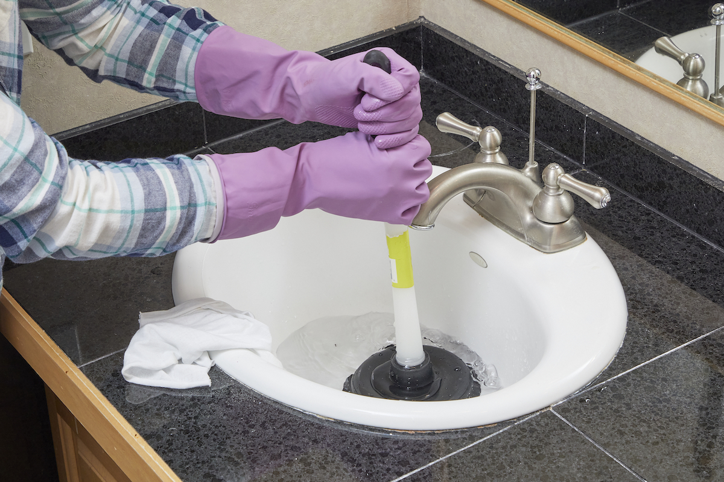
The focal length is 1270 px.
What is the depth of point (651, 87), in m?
1.393
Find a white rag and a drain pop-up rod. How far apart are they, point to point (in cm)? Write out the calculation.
White rag: pixel (190, 343), depth: about 121.5 cm
Drain pop-up rod: pixel (531, 144), depth: about 138.3 cm
Gap in the image plane: about 40.5 cm
Depth gap = 138.3 - 121.5 = 16.8 cm
Distance = sqrt(gap in the image plane^2 + depth gap^2) = sqrt(40.5^2 + 16.8^2) = 43.8 cm
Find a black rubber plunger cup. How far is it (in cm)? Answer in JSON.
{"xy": [414, 378], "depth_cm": 136.3}
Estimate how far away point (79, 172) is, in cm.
108.2
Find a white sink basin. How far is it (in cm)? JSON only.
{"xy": [452, 297], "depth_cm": 148.5}
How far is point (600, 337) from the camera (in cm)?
121.8
